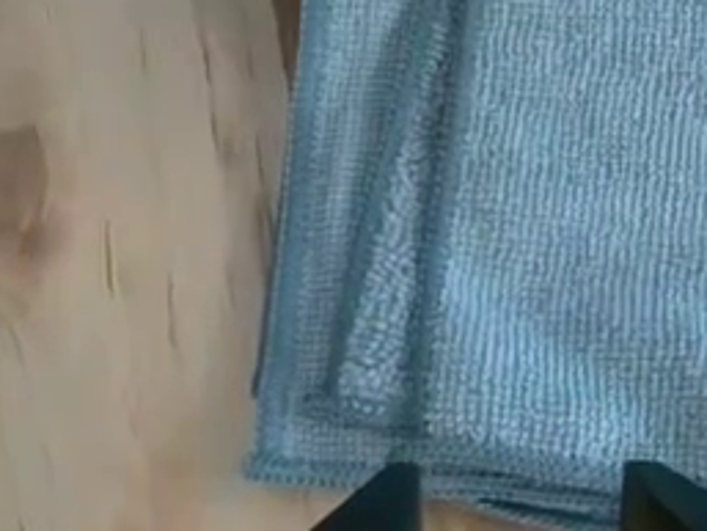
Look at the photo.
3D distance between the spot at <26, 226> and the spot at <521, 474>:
12.2 cm
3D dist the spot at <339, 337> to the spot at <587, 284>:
5.0 cm
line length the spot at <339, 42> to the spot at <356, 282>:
5.6 cm
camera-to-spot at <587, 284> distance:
17.2 cm
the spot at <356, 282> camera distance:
18.1 cm
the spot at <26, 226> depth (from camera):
20.8 cm
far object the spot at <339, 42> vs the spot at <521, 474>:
the spot at <339, 42>
